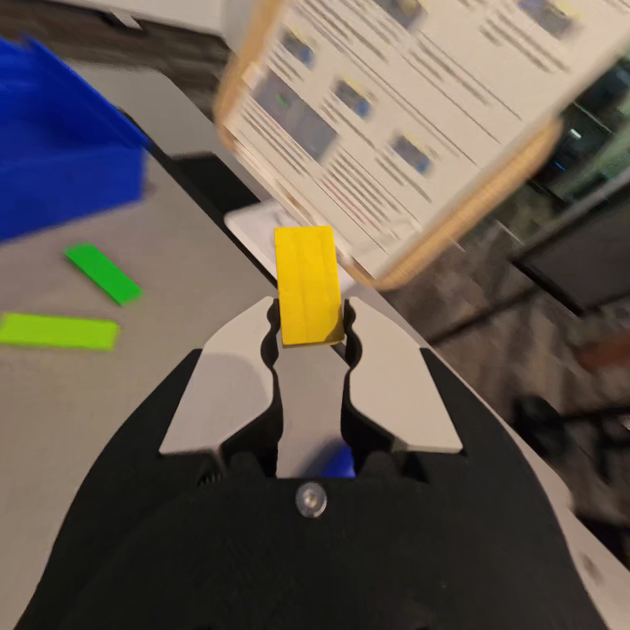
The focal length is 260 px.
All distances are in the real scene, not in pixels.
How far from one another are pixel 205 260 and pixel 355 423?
15.52 inches

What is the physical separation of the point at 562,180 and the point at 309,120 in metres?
6.369

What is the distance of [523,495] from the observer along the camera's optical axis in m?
0.054

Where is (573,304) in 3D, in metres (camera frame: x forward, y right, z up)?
(0.650, 0.636, 0.025)

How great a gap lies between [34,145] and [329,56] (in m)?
0.432

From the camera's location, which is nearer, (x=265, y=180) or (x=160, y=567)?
(x=160, y=567)

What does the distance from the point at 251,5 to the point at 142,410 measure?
3.631 metres

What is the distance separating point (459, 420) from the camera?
0.227ft

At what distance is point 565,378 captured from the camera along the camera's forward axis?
6.762 ft

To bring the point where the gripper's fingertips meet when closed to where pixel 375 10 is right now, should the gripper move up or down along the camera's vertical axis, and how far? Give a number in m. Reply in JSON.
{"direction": "up", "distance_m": 0.283}

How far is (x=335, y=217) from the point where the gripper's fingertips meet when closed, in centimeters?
20.9

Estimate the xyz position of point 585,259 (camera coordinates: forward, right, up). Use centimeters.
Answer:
(57.7, 59.0, 12.2)

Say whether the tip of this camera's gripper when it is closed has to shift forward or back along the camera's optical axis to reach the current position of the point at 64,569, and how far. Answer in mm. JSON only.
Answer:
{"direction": "back", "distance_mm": 100}

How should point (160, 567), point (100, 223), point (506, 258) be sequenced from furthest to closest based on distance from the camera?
point (506, 258) → point (100, 223) → point (160, 567)

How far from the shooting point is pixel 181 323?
342mm

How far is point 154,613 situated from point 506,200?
16.505 feet

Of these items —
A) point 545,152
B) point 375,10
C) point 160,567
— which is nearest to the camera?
point 160,567

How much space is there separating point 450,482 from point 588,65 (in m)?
0.334

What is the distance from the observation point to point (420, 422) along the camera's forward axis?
0.069 meters

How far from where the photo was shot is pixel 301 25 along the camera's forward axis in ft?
0.921

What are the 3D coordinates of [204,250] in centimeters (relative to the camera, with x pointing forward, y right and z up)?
(41.2, -17.3, 10.0)

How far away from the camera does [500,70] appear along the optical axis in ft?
0.747

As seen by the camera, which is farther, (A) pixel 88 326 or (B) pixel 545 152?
(A) pixel 88 326

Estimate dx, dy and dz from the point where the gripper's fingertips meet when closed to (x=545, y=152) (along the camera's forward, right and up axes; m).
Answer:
(0.085, 0.202, 0.135)

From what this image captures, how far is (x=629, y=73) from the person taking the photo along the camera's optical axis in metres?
3.800

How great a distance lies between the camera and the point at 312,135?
0.306 metres

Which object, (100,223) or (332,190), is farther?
(100,223)
